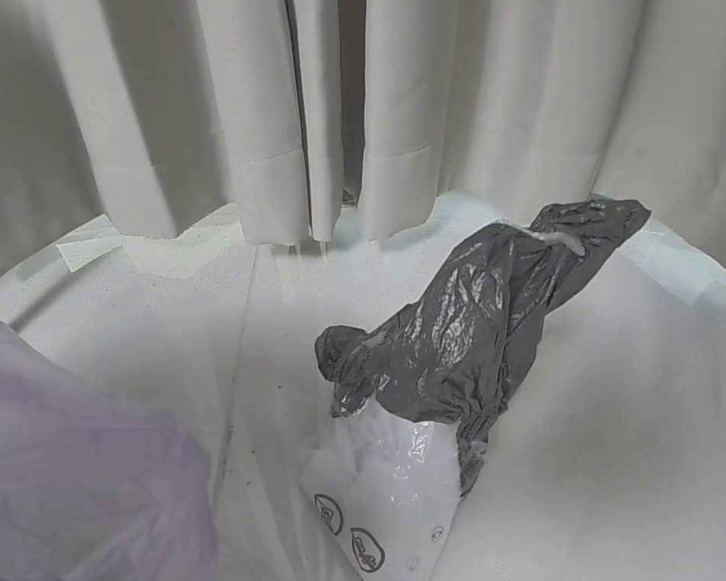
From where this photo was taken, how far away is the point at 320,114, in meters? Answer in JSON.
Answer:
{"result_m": 0.275}
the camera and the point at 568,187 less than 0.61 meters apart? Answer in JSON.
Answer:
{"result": true}
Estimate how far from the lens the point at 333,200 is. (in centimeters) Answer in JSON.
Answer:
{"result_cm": 32.5}
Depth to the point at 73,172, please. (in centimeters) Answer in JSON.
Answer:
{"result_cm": 36.2}
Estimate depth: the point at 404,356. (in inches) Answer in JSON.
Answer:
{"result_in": 4.9}
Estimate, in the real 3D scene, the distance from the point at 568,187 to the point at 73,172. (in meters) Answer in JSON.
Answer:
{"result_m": 0.493}
